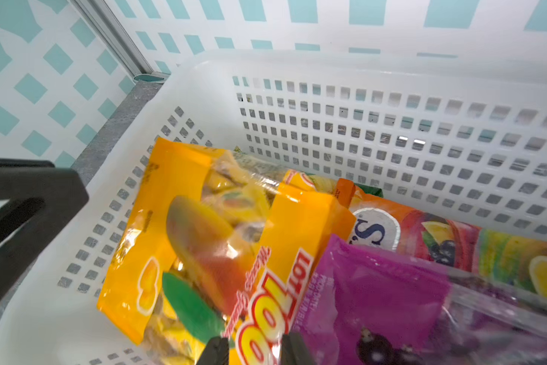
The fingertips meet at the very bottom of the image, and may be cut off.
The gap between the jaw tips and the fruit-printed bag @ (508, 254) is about 18.0 cm.
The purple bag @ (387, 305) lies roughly 6.5 cm from the fingertips.
